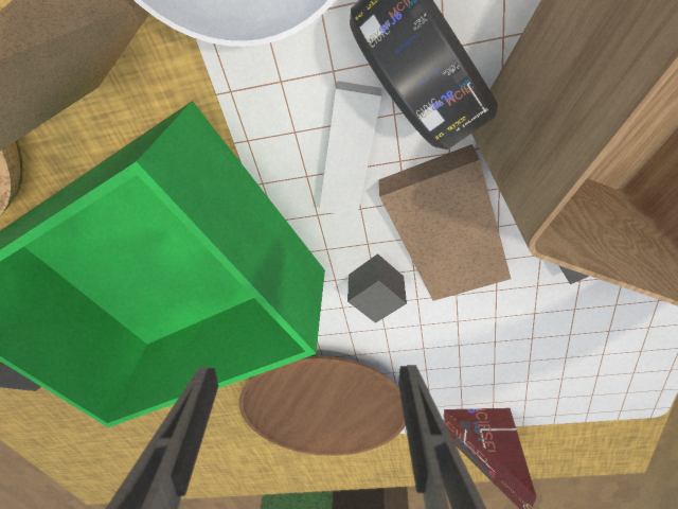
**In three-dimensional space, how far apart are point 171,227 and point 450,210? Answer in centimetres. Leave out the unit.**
21

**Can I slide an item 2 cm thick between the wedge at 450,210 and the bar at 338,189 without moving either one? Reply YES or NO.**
NO

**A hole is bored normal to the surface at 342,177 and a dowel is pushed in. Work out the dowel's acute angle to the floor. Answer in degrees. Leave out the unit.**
90

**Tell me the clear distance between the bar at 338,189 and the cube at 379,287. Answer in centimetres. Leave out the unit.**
5

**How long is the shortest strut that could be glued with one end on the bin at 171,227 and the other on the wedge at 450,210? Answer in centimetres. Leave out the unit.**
7

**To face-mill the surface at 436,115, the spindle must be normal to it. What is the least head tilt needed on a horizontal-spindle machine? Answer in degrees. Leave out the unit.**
77

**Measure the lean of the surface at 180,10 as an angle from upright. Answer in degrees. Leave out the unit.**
5

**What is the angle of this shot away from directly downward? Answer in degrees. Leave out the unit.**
38

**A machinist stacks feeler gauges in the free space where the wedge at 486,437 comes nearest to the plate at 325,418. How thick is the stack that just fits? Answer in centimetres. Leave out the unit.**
5

